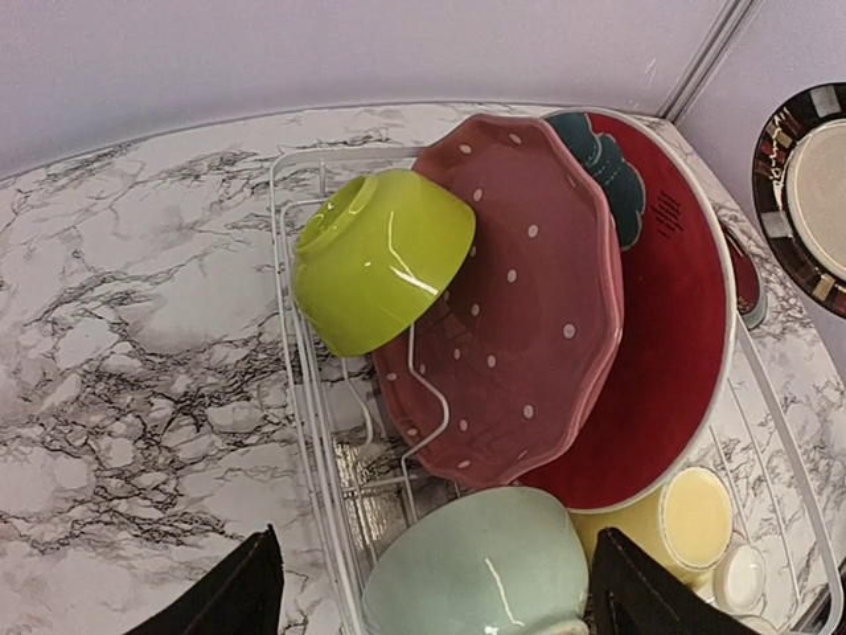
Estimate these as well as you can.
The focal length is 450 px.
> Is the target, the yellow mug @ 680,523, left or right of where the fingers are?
Relative to the end effector, the yellow mug @ 680,523 falls on the right.
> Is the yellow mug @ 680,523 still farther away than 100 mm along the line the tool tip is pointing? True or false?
False
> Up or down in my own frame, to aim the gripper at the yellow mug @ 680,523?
To aim directly at the yellow mug @ 680,523, the end effector must shift, in its own frame, down.
